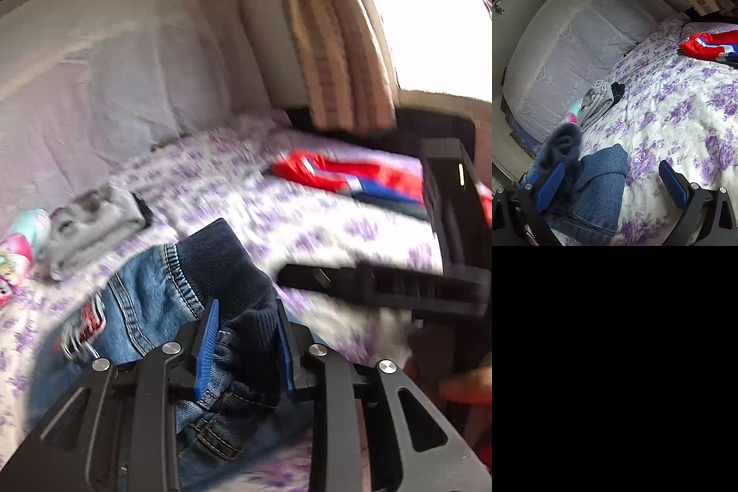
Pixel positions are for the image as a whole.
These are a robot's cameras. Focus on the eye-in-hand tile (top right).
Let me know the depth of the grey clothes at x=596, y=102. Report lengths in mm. The grey clothes at x=596, y=102 sits about 487 mm away.
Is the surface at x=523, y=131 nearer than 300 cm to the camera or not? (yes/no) Yes
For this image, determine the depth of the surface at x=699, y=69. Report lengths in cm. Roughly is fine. It's roughly 18 cm from the lens.
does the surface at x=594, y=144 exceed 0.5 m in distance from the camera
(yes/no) No
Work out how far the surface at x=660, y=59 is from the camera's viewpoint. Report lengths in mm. Roughly 467 mm.
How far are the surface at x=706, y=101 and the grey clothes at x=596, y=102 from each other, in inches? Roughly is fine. Around 17 in.
